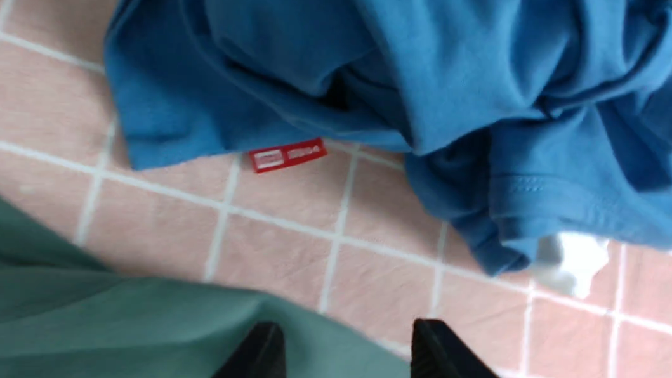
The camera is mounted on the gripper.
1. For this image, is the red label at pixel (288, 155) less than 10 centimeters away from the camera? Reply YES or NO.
NO
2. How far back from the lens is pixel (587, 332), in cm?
about 26.5 centimeters
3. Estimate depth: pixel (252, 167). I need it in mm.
about 228 millimeters
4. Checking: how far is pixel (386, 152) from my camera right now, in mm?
about 247 millimeters
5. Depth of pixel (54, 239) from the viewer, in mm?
about 199 millimeters
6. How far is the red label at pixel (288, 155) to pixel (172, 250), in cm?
about 5.8 centimeters
